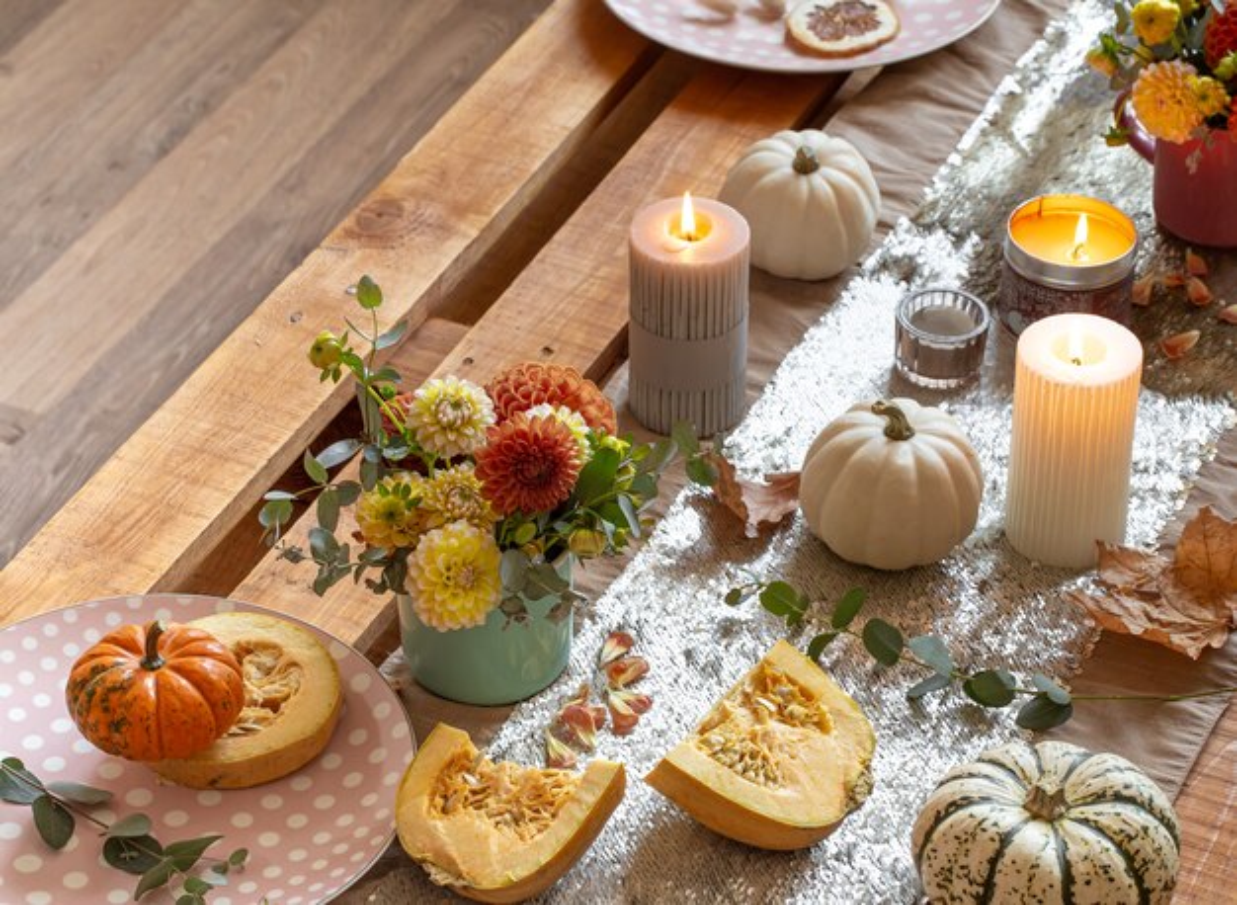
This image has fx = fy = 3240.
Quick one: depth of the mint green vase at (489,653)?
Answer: 1706 millimetres
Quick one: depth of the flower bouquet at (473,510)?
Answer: 1627 millimetres
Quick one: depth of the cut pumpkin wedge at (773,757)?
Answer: 1621 millimetres
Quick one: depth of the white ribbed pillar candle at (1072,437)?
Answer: 1773 millimetres
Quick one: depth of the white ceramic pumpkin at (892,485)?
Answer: 1773 millimetres
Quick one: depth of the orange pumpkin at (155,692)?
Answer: 1601 millimetres
